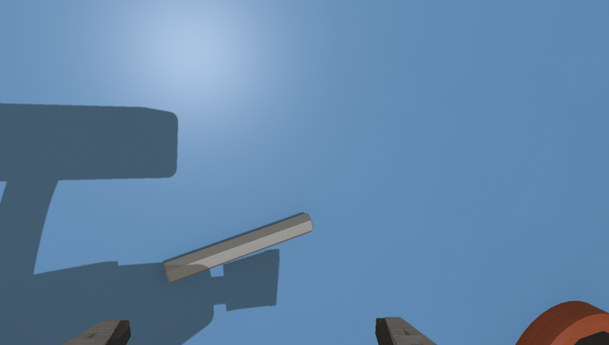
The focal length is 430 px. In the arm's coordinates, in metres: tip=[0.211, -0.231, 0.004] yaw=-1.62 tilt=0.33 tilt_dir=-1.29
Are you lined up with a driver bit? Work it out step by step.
Driver bit: at (237, 248)
Spot straight below the gripper: (213, 236)
Offset right in the picture ≈ 0.009 m
Offset up in the picture ≈ -0.004 m
Picture right, in the arm's axes = (cos(yaw), sin(yaw)) = (cos(-1.62), sin(-1.62)) = (-0.049, -0.999)
Picture up, in the arm's axes = (-sin(yaw), cos(yaw)) = (0.999, -0.049)
Move = offset right × picture right + offset up × picture up = 0.009 × (-0.049, -0.999) + (-0.004) × (0.999, -0.049) = (-0.004, -0.009) m
Goal = tip + move = (0.211, -0.231) + (-0.004, -0.009) = (0.207, -0.240) m
Distance to move = √((-0.004)² + (-0.009)²) = 0.010 m
Lined up (within 0.02 m)? 0.010 < 0.02, so yes
